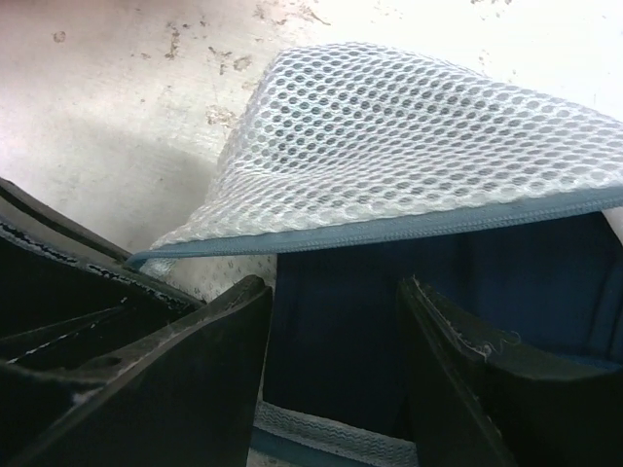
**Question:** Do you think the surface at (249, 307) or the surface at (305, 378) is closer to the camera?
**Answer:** The surface at (249, 307)

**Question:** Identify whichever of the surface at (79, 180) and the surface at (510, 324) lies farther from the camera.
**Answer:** The surface at (79, 180)

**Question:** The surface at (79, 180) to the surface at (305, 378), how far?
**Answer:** 15.8 cm

